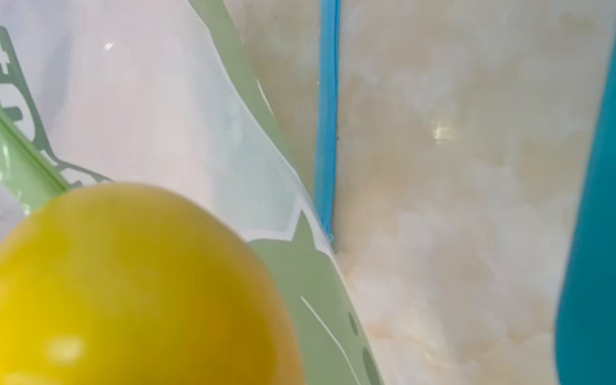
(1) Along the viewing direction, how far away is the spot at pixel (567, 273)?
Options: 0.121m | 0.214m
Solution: 0.214m
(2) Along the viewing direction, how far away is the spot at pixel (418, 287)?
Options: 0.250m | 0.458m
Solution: 0.250m
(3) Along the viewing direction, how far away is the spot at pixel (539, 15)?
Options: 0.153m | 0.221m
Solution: 0.221m
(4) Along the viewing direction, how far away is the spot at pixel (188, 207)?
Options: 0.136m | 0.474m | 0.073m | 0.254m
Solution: 0.073m
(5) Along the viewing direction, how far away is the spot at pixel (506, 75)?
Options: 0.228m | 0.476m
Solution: 0.228m
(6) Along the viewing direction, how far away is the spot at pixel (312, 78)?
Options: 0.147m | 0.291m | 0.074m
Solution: 0.291m
